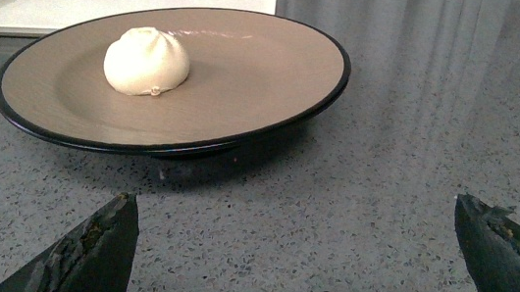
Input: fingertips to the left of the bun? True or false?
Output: false
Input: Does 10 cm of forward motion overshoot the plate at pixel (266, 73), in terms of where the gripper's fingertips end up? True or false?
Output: false
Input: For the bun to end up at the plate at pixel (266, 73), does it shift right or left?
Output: right
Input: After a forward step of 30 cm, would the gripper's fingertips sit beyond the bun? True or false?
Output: true
